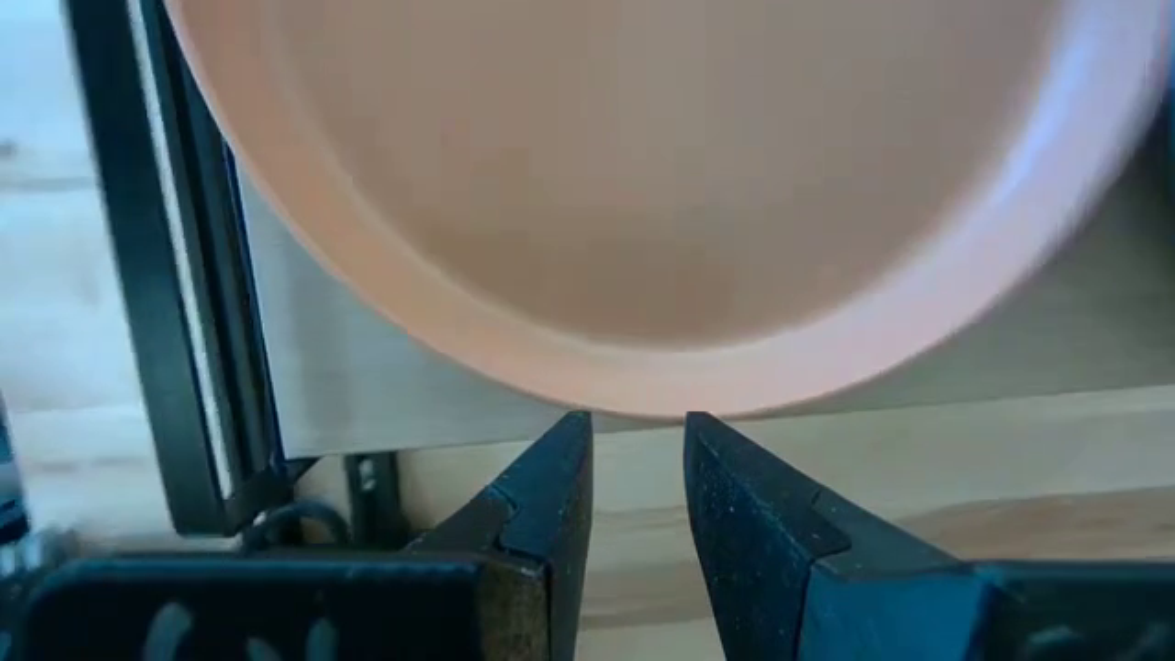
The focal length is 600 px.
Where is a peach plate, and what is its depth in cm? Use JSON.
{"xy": [643, 184], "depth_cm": 14.1}
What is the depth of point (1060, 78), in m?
0.129
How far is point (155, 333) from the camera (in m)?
0.111
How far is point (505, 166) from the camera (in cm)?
13.8
